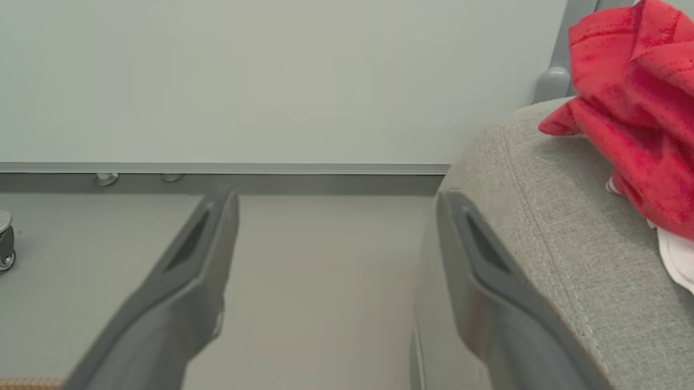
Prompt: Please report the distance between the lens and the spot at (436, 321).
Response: It's 38.9 centimetres away.

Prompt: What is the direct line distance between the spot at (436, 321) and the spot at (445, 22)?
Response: roughly 37.2 centimetres

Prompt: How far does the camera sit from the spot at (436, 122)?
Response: Somewhere near 69.2 centimetres.

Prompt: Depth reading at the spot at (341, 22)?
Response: It's 59.4 centimetres away.

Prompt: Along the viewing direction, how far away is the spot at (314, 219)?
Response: Estimated at 75.3 centimetres.

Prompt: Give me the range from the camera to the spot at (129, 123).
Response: The camera is 68.2 centimetres from the spot at (129, 123).

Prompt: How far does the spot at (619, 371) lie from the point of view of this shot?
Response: I'd say 22.7 centimetres.

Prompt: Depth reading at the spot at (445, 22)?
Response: The camera is 59.9 centimetres from the spot at (445, 22).

